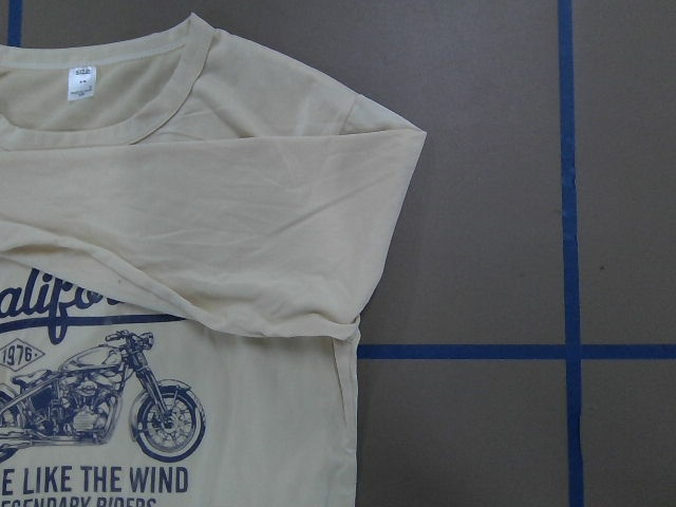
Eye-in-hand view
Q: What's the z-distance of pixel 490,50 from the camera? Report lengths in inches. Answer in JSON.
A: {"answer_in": 13.6}
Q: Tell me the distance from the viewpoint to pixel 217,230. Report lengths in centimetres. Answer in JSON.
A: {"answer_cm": 33.8}
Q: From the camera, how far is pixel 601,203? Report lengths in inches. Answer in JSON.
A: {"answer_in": 13.3}
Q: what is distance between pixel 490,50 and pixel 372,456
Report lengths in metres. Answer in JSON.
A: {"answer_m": 0.294}
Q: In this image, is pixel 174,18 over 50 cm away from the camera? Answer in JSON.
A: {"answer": false}
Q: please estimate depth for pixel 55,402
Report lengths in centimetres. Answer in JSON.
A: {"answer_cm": 33.6}
